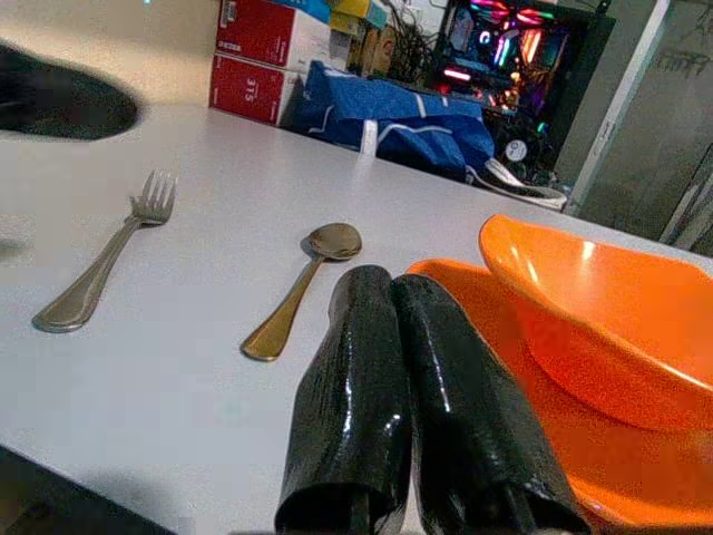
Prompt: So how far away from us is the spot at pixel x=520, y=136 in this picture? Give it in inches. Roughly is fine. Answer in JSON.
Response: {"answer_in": 40}

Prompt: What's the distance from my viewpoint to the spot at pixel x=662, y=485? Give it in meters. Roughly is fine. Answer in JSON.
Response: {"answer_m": 0.19}

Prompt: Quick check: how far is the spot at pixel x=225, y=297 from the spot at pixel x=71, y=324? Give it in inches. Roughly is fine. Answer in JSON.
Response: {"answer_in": 3}

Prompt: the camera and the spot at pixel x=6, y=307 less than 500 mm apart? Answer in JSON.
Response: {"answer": true}

